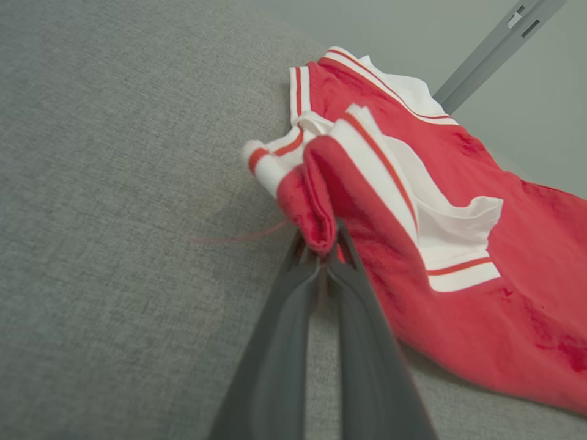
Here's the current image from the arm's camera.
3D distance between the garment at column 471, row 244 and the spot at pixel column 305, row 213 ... 0.126 metres.
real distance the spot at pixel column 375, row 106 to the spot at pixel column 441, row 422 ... 0.214 metres.
